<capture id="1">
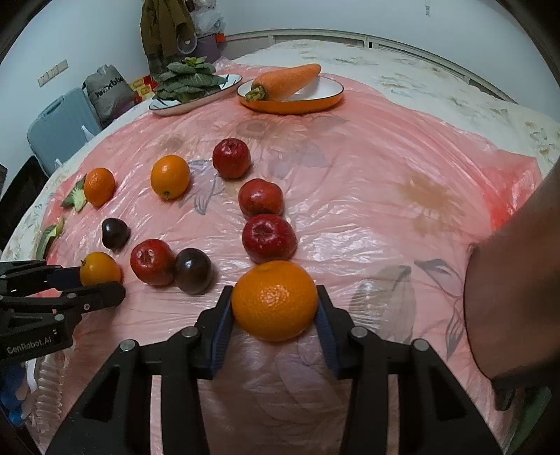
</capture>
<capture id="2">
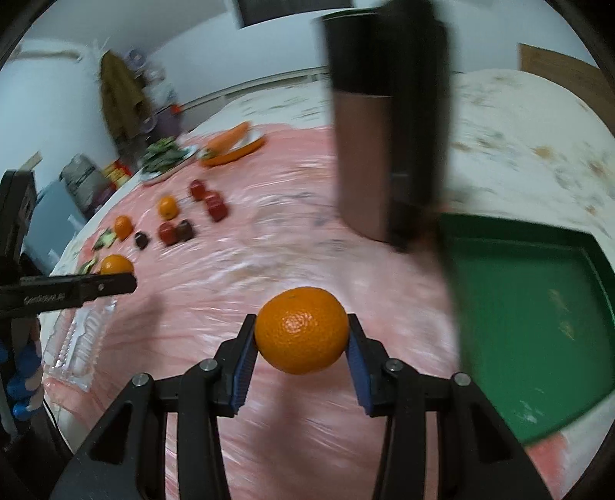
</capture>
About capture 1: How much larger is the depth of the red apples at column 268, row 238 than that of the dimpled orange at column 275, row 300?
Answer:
3.2 cm.
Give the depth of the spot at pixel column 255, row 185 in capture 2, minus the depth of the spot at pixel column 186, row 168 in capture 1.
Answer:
17.1 cm.
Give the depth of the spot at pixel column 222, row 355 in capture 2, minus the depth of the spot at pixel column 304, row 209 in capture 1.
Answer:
-7.2 cm.
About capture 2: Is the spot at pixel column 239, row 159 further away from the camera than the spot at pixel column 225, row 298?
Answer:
Yep.
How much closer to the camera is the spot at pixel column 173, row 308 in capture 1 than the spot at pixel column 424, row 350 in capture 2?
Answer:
2.4 cm.
